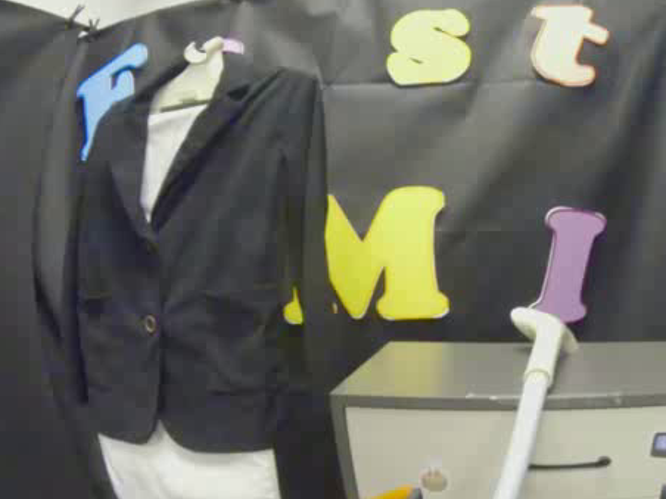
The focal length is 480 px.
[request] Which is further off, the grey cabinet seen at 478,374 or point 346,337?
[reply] Point 346,337.
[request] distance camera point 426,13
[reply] Approx. 1065 millimetres.
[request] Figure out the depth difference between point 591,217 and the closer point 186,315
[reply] Approx. 300 millimetres.
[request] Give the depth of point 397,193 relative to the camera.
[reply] Approx. 1044 millimetres.
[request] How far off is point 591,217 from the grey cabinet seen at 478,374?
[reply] Approx. 599 millimetres.
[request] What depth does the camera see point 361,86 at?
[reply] Approx. 1094 millimetres.
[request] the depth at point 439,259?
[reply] Approx. 1011 millimetres.
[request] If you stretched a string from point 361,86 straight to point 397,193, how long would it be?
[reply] Approx. 327 millimetres.
